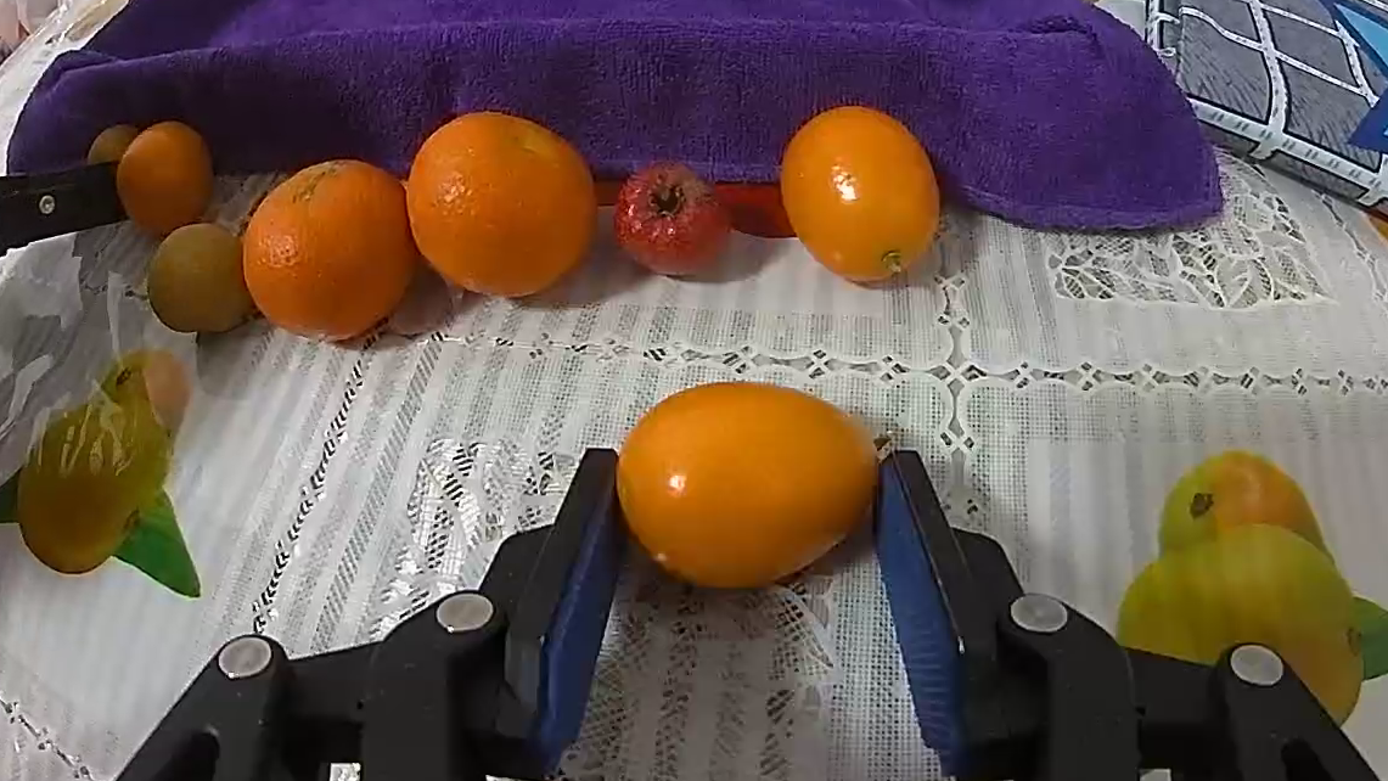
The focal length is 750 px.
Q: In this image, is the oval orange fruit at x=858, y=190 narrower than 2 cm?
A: Nope
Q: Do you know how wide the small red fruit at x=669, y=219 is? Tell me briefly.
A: Around 2.4 cm across.
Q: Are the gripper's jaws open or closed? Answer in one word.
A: Open
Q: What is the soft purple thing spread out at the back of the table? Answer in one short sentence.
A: It looks like a purple towel.
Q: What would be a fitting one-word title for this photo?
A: Fruit
